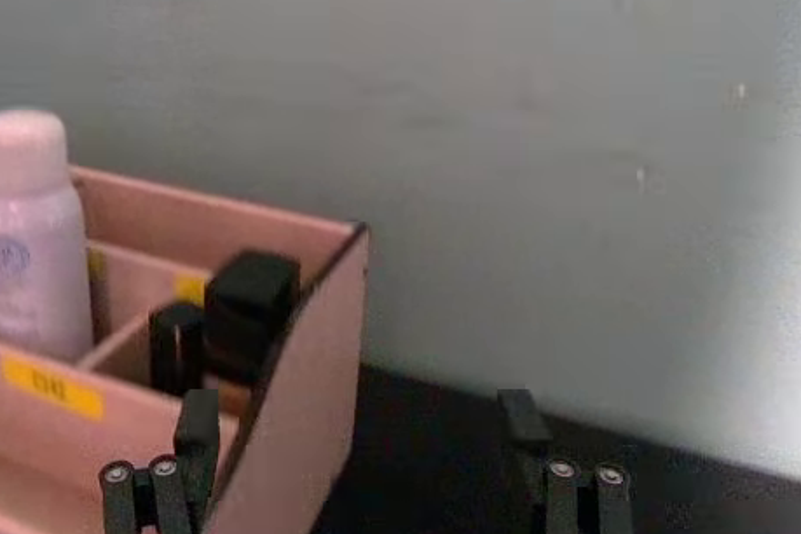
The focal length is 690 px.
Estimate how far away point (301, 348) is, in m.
0.268
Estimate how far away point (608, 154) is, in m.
0.370
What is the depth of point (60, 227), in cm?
28.3
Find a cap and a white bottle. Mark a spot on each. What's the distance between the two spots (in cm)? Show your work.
Cap: pixel (18, 142), depth ≈ 26.6 cm
White bottle: pixel (28, 224), depth ≈ 27.5 cm
Difference in the image plane ≈ 3.2 cm
Depth difference = 27.5 - 26.6 = 0.9 cm
Straight-line distance = sqrt(difference in the image plane^2 + depth difference^2) = sqrt(3.2^2 + 0.9^2) = 3.3 cm
